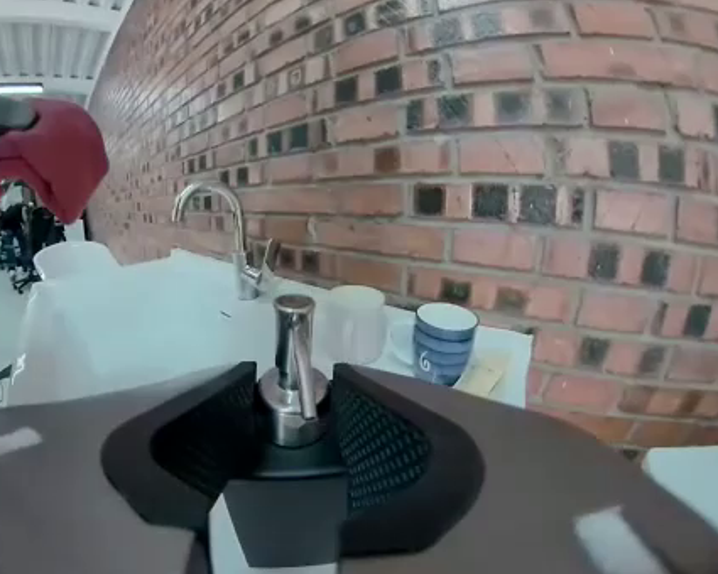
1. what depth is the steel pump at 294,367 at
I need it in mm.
100
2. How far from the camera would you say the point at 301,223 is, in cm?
49.0
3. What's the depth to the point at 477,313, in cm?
38.6
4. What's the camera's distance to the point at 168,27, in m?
0.510
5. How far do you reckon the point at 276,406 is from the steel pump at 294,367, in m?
0.017
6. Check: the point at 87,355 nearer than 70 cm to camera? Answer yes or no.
Yes.
